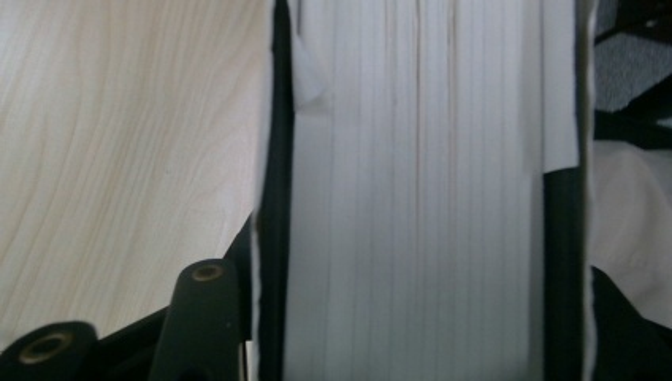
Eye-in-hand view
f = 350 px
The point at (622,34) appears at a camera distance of 111.7 centimetres.
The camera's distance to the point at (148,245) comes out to 24.1 centimetres.
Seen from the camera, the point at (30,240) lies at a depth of 23.6 centimetres.
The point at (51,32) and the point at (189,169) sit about 14.9 centimetres from each other.
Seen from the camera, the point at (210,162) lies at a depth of 25.3 centimetres.
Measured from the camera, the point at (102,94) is 25.3 centimetres away.
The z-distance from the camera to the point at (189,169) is 25.1 centimetres.
